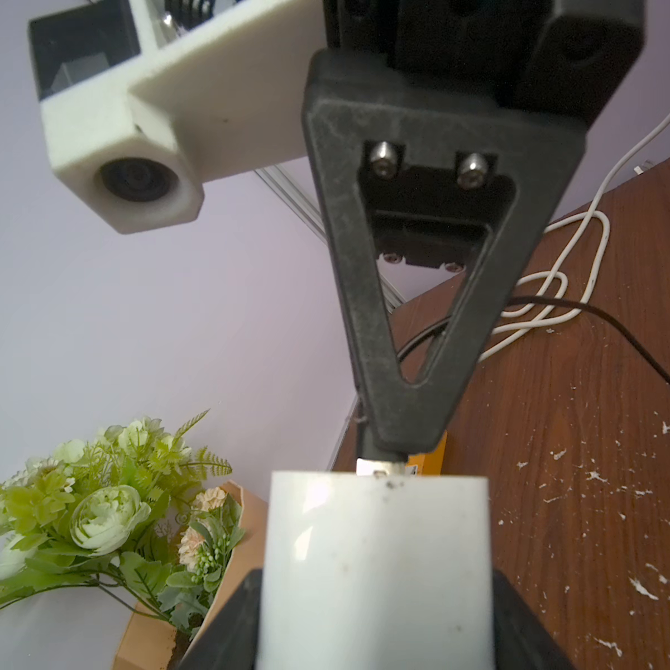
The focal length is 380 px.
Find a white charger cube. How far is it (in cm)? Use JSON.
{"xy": [376, 557], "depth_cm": 7.1}
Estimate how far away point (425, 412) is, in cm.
8.5
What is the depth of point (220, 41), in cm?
8.5
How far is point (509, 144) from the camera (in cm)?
8.5
